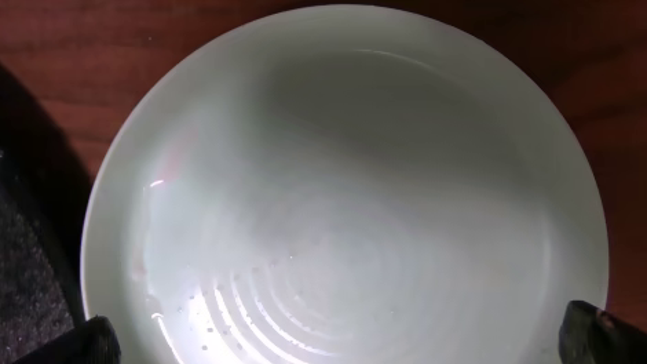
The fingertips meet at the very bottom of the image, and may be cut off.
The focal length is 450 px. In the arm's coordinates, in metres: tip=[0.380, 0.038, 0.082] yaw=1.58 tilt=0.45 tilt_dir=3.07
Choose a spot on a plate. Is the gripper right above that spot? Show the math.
Plate: pixel (344, 235)
Spot straight below the gripper: (319, 271)
Offset right in the picture ≈ 0.010 m
Offset up in the picture ≈ 0.016 m
Picture right, in the arm's axes = (cos(yaw), sin(yaw)) = (cos(1.58), sin(1.58)) = (-0.009, 1.000)
Picture up, in the arm's axes = (-sin(yaw), cos(yaw)) = (-1.000, -0.009)
Move = offset right × picture right + offset up × picture up = 0.010 × (-0.009, 1.000) + 0.016 × (-1.000, -0.009) = (-0.016, 0.010) m
New position = tip + move = (0.380, 0.038) + (-0.016, 0.010) = (0.364, 0.048) m
Distance to move = √((-0.016)² + 0.010²) = 0.019 m
Lined up (within 0.02 m)? 0.019 < 0.02, so yes
